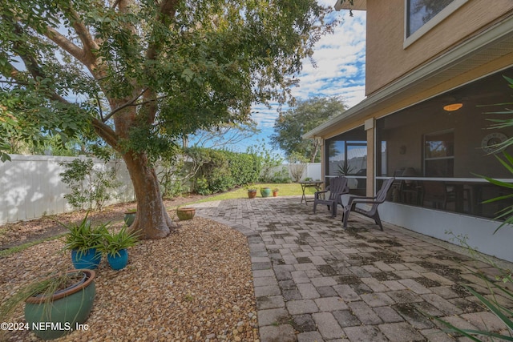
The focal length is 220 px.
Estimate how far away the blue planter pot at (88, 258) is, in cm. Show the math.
Edge pixels: (71, 258), (101, 258)
Physical span ≈ 37.1 cm
Span in pixels = 101 - 71 = 30 px
Distance from the camera = focal length · physical span / span in pixels = 220 · 37.1 / 30 = 272.1 cm
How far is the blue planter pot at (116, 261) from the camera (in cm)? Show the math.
Edge pixels: (119, 250), (119, 270)
Physical span ≈ 26.1 cm
Span in pixels = 270 - 250 = 20 px
Distance from the camera = focal length · physical span / span in pixels = 220 · 26.1 / 20 = 287.1 cm
